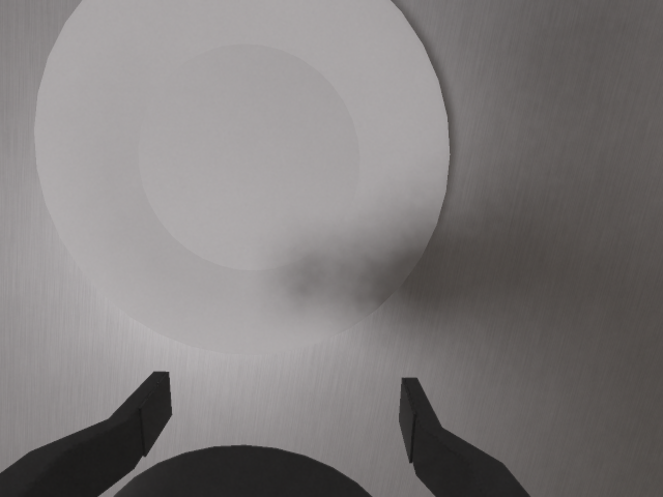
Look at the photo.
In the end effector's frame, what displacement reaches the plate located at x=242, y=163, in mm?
Left by 43mm, then up by 91mm, then forward by 137mm.
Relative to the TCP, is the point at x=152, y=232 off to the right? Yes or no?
No.
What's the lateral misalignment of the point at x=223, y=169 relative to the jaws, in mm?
Left by 57mm.
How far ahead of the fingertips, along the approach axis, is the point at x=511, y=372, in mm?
About 136mm.
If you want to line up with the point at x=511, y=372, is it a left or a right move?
Right.
